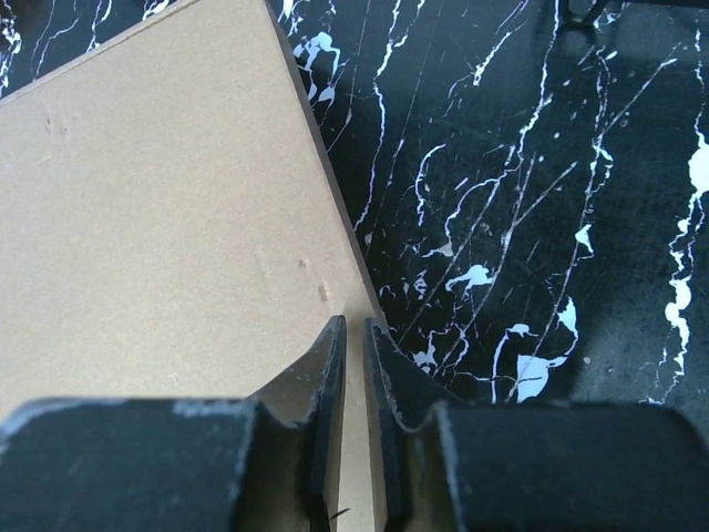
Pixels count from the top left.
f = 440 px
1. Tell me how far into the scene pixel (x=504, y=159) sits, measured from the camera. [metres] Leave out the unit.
0.195
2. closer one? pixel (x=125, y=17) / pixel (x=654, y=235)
pixel (x=654, y=235)
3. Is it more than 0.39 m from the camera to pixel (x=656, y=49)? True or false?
false
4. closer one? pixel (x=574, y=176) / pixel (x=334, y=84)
pixel (x=574, y=176)
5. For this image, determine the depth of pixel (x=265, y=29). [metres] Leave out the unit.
0.178
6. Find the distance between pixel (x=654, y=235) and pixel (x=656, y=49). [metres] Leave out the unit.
0.076
